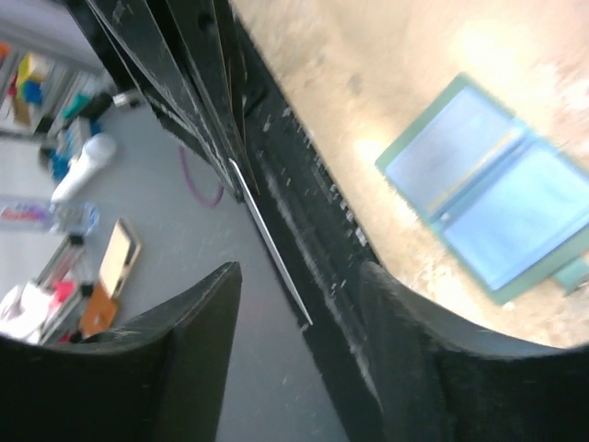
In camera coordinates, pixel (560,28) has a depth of 25.6 centimeters.
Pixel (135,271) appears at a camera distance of 57.1 centimeters.
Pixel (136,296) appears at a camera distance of 56.5 centimeters.
